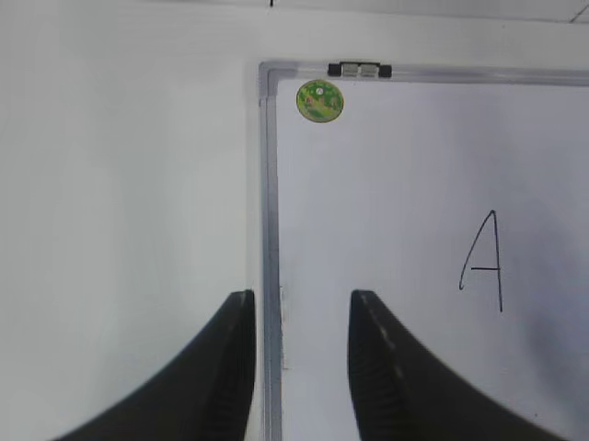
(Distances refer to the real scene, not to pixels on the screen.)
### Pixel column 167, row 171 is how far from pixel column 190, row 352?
about 40.8 centimeters

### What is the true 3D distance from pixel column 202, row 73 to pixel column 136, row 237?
about 19.8 centimeters

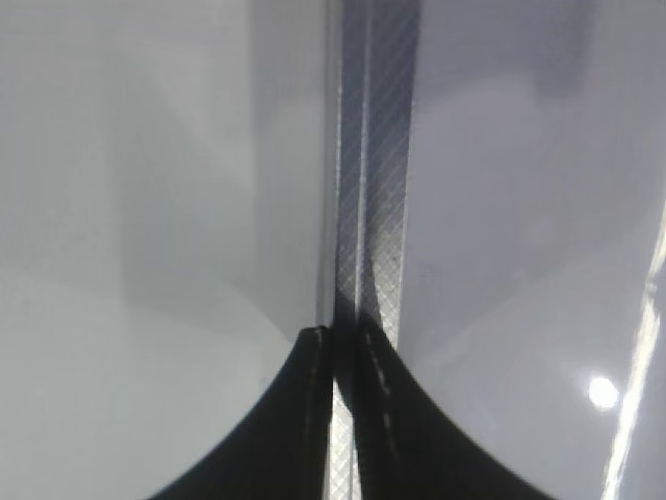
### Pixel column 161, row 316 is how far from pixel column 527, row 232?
about 9.2 centimeters

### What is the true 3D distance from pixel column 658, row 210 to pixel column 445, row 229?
about 5.5 centimeters

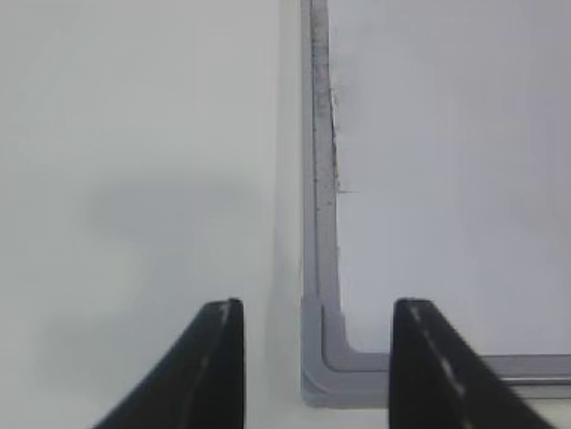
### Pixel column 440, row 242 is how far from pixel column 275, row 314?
about 9.0 centimeters

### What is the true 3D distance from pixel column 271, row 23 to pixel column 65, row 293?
about 22.5 centimeters

